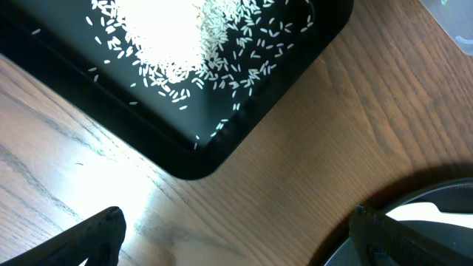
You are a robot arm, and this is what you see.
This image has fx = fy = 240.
Question: By how much, and which way, is the shallow black tray at (153, 129) off to the side of the gripper?
Answer: 7.1cm to the left.

